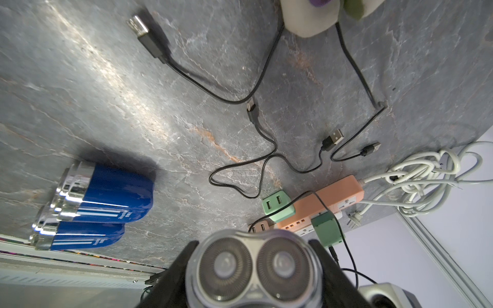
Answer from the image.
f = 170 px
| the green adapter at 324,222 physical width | 3.8 cm |
